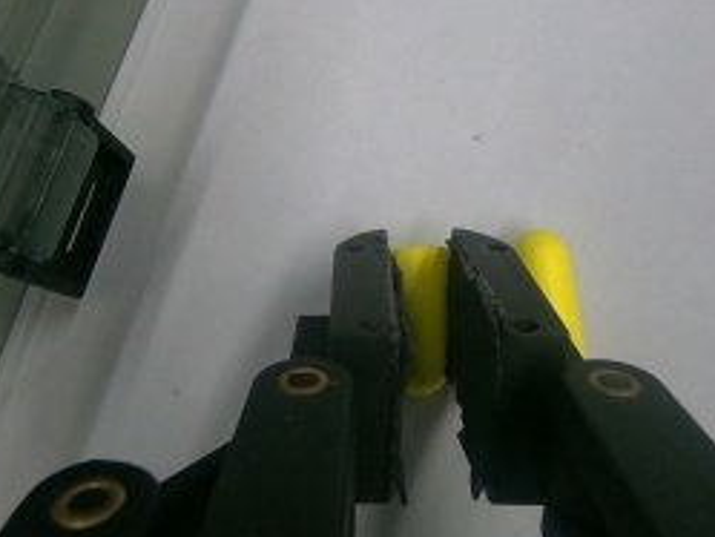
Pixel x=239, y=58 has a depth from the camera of 12 cm.
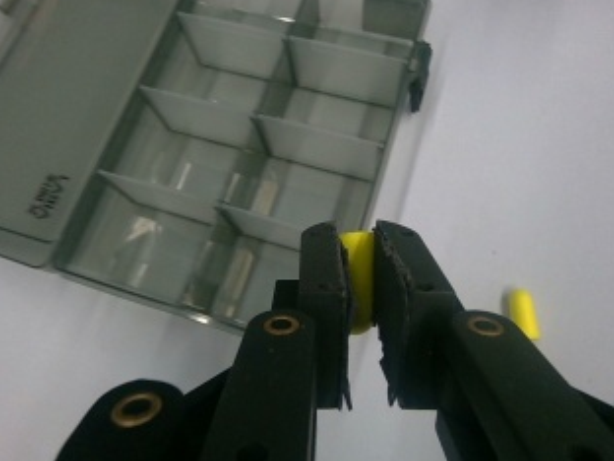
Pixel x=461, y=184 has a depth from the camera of 23 cm.
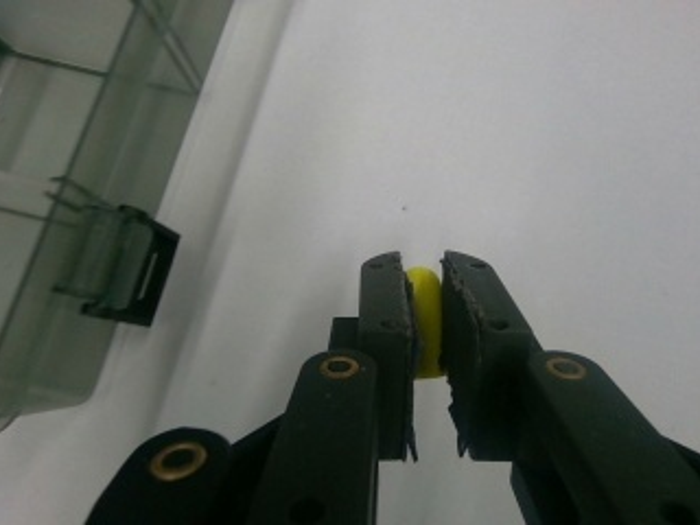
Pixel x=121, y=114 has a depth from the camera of 11 cm.
